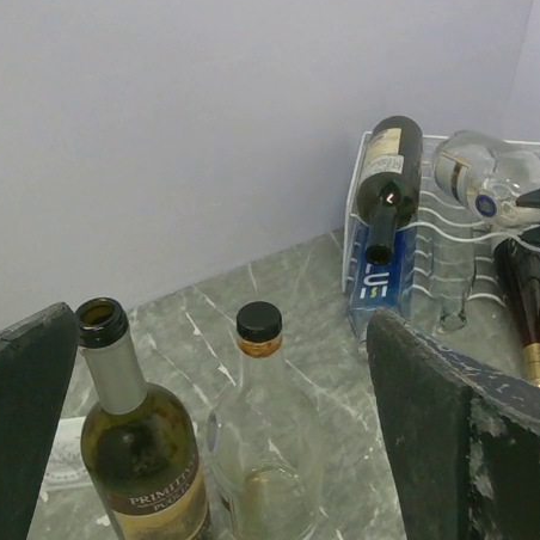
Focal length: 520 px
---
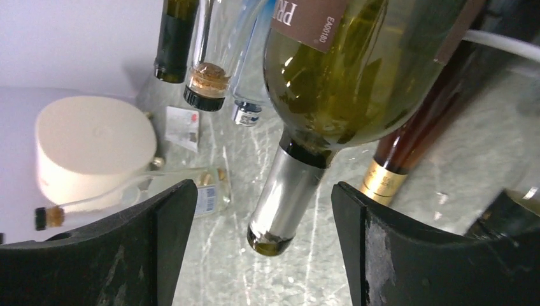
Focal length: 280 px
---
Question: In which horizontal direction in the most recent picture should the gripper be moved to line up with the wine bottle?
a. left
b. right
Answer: b

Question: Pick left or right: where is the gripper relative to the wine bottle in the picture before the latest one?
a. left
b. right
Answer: b

